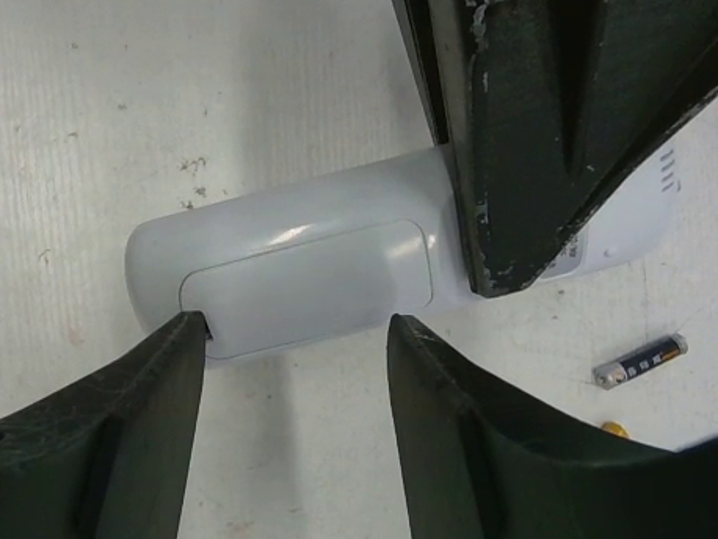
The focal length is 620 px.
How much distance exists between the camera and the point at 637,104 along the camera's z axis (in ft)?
0.42

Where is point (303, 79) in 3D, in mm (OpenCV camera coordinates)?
(-23, -78, 249)

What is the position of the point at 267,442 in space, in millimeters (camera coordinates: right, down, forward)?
(-37, 70, 249)

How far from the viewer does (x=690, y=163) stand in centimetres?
29.4

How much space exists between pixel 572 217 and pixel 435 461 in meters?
0.07

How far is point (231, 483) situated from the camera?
246 mm

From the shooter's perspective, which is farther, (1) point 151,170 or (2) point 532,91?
(1) point 151,170

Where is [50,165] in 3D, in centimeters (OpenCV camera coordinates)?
(-11.8, -4.0, 22.6)

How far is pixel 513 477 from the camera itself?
6.5cm

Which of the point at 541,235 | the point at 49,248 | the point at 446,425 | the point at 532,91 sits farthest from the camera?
the point at 49,248

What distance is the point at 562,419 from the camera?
0.09 meters

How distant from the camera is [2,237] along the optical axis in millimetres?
223

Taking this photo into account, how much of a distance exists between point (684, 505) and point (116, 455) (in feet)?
0.21

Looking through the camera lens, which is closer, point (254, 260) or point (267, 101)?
point (254, 260)

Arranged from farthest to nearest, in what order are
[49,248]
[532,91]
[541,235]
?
[49,248] > [541,235] > [532,91]

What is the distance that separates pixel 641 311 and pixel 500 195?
0.611ft

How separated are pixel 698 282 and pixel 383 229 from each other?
0.699 feet

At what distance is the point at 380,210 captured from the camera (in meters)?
0.15

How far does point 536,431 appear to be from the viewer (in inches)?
3.19

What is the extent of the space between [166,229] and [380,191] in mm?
52

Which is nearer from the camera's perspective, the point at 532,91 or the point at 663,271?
the point at 532,91

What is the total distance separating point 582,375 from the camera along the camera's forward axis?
0.929 ft
